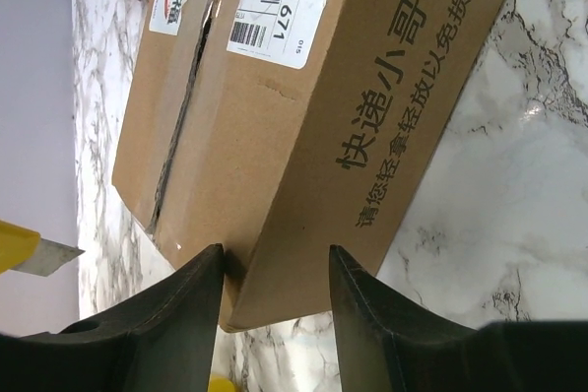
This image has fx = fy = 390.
> Is the yellow utility knife leftwards compared to the claw?
(A) No (B) Yes
(B) Yes
> State the lateral offset of the white label at 283,1 with respect to the gripper tips.
Right by 0.3 cm
> Is the gripper going to be short of the white label at 283,1 even after moving 3 cm in the direction it points?
(A) Yes (B) No
(A) Yes
